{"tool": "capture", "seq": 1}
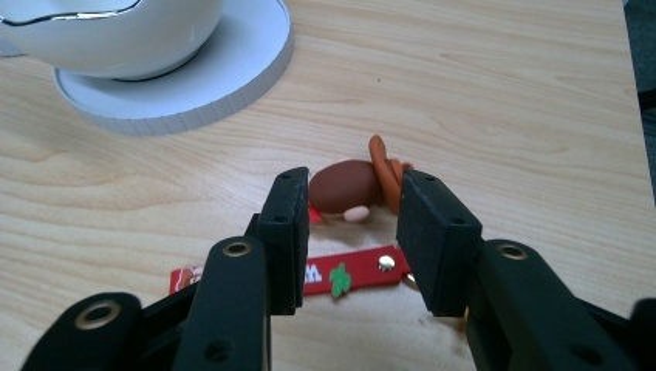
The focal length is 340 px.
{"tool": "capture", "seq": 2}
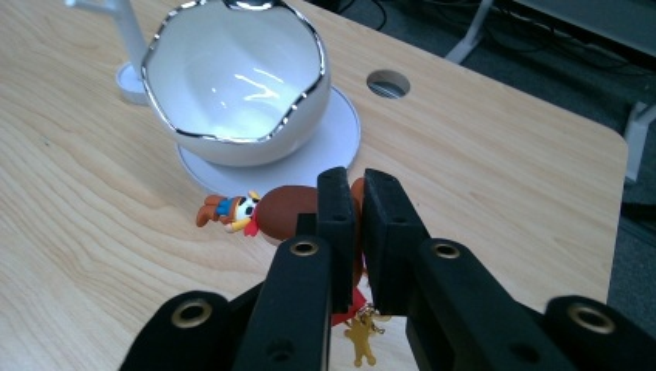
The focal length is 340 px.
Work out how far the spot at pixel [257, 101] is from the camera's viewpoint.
~30.2 centimeters
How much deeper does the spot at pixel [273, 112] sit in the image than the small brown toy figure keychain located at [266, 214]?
~17.6 centimeters
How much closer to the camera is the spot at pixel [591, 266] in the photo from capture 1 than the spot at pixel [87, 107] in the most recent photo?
17.4 centimeters
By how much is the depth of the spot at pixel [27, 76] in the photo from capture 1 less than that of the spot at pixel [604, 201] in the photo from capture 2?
5.9 centimeters
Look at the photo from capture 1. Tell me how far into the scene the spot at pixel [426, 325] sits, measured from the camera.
~14.3 centimeters
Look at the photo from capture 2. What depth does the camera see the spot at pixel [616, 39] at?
~126.1 centimeters
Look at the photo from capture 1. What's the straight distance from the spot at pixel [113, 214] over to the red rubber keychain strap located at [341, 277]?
~12.8 centimeters
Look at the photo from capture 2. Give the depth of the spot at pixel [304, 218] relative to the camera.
~9.3 centimeters
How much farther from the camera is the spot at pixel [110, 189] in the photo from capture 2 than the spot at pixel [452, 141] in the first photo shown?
8.3 centimeters
